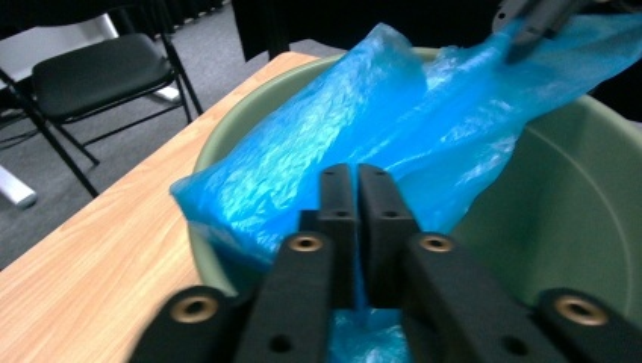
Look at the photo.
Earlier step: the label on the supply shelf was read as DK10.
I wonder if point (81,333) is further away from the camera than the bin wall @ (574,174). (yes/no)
yes
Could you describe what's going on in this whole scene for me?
A black gripper is held over a green, rounded container on a light wooden table, with a crumpled, see-through blue plastic bag or sheet in it. Another dark gripper-like part at the upper right seems to be holding the plastic up. Behind the table there is a black folding chair on a grey carpet.
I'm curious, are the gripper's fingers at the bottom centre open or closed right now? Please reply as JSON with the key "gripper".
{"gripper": "closed"}
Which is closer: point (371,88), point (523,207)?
point (371,88)
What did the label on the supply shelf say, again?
DK10
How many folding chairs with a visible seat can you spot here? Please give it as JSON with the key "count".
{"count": 1}
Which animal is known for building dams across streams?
Beavers are known for building dams across streams.
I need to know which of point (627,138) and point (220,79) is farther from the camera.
point (220,79)
